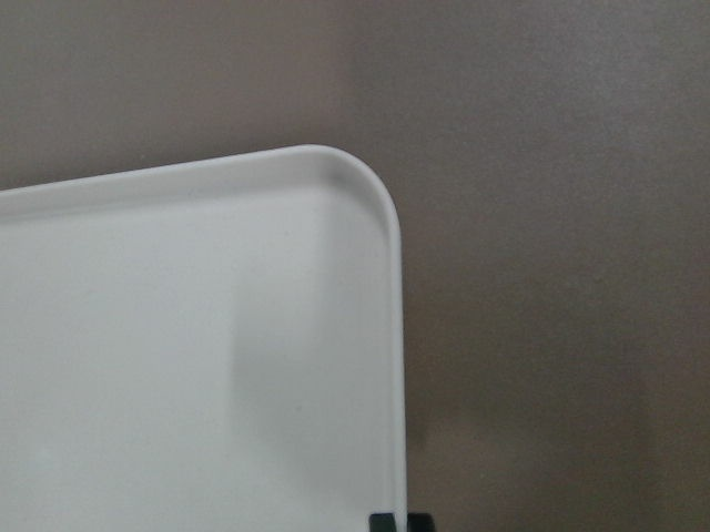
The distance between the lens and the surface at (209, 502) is 0.204 m.
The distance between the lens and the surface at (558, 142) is 0.202 m.
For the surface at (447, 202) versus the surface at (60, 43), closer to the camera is the surface at (447, 202).
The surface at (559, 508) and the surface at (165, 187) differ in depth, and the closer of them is the surface at (559, 508).
